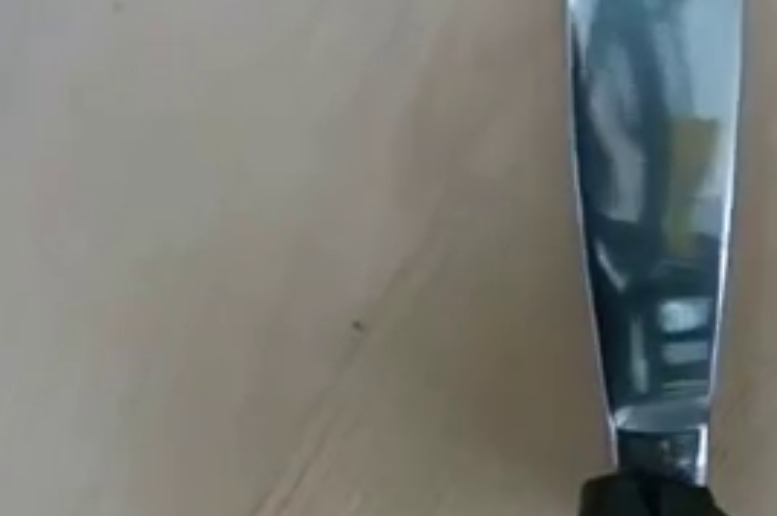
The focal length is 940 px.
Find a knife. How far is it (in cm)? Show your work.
Location: (645, 157)
Edges: (575, 160), (734, 160)
Size in the image = 734 - 575 = 159 px
True size ≈ 1.7 cm
Distance = focal length · true size / size in the image = 940 · 1.7 / 159 = 10.1 cm
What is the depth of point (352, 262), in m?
0.103
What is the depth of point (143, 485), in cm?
10.8
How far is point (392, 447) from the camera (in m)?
0.108
